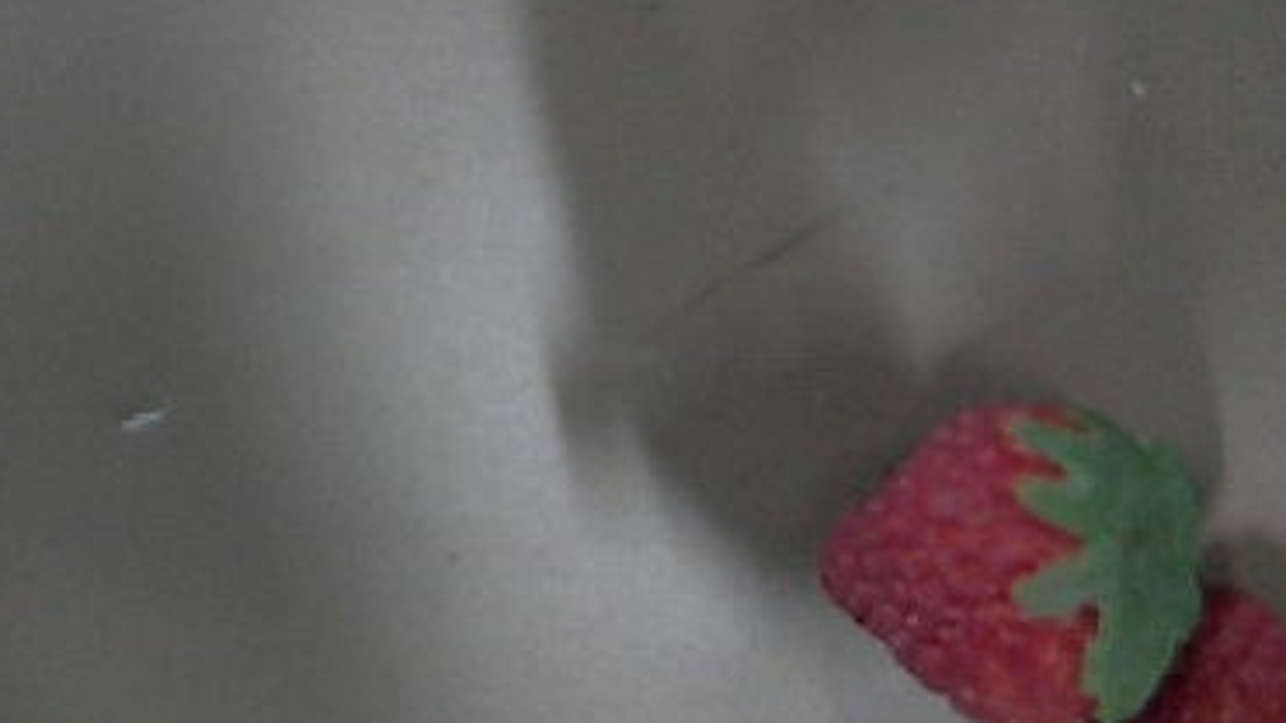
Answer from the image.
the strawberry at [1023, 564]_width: 3 cm
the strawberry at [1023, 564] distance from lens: 15 cm
